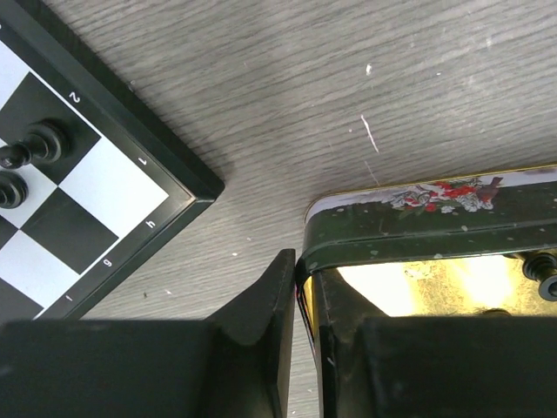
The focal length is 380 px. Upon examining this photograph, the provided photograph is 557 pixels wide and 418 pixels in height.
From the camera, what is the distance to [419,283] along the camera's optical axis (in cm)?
16.8

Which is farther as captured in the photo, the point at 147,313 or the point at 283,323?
the point at 147,313

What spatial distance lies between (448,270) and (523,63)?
0.089 m

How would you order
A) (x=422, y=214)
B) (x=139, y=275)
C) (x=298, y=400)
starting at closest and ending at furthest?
(x=422, y=214), (x=139, y=275), (x=298, y=400)

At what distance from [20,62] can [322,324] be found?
0.140 metres

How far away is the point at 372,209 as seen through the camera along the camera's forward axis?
141 mm

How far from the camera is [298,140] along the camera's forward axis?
15.6 cm

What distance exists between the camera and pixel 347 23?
0.132 meters

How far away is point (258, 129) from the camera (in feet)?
0.514

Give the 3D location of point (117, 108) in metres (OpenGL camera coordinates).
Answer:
(-0.059, 0.037, -0.145)

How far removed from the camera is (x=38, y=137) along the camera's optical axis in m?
0.145

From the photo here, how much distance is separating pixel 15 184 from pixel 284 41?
0.120 meters

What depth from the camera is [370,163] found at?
0.512 ft

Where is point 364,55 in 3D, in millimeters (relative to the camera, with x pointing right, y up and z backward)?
(32, 57, -137)

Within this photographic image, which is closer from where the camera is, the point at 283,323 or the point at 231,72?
the point at 283,323

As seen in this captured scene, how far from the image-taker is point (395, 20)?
12.9 centimetres

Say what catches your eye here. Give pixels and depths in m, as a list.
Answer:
- yellow tin [485,219]: 0.121 m

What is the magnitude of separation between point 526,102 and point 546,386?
141mm
